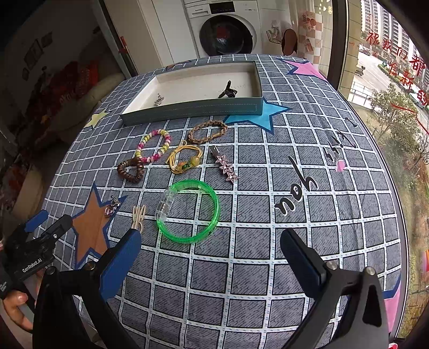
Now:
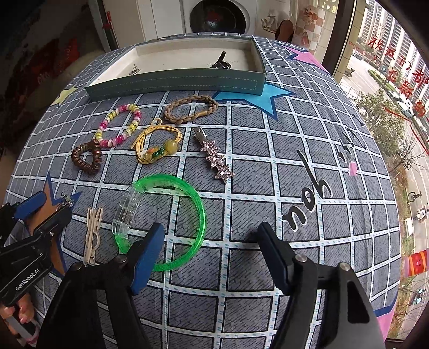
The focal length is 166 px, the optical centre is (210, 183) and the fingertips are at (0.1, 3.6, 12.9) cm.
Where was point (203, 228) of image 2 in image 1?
[217, 213]
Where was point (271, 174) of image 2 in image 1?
[267, 175]
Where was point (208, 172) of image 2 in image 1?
[221, 177]
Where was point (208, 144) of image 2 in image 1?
[220, 157]
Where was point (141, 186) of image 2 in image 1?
[175, 188]
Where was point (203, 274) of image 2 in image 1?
[218, 245]
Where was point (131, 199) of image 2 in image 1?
[168, 198]
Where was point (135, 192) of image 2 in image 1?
[170, 193]
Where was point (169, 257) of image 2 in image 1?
[194, 235]
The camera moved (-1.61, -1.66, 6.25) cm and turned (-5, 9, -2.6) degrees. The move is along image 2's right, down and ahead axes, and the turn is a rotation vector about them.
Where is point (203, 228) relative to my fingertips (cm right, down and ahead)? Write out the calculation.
Match in image 1: (217, 213)
Lens distortion: small
Corrected for the turn = (217, 213) rotated by (5, -9, 2.6) degrees = (190, 198)
Shift in y = 198 − 228 = -30 px
Pixels from centre = 198 − 183 = 15 px
Depth = (focal length × move down − pixels from centre × move ahead) / shift = (166 × (-1.66) − 15 × 6.25) / (-30) = (-275.56 − 93.75) / (-30) = -369.31 / (-30) = 12.3 cm
Right of the camera ≈ -0.5 cm
Down from the camera ≈ 3.5 cm
Offset = (right, down, depth) − fingertips = (-0.5, 3.5, 12.3) − (0.1, 3.6, 12.9) = (-0.6, -0.1, -0.6) cm
Would closing now pinch that exact spot? yes
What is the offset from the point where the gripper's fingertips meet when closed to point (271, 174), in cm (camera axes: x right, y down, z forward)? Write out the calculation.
Match in image 1: (267, 175)
Lens distortion: small
Corrected for the turn = (267, 175) rotated by (5, -9, 2.6) degrees = (240, 163)
Shift in x = 240 − 271 = -31 px
Pixels from centre = 240 − 210 = 30 px
Depth = (focal length × move right − pixels from centre × move ahead) / shift = (166 × (-1.61) − 30 × 6.25) / (-31) = (-267.26 − 187.5) / (-31) = -454.76 / (-31) = 14.7 cm
Right of the camera ≈ 5.8 cm
Down from the camera ≈ -0.9 cm
Offset = (right, down, depth) − fingertips = (5.8, -0.9, 14.7) − (0.1, 3.6, 12.9) = (5.7, -4.5, 1.8) cm
Would closing now pinch that exact spot? no
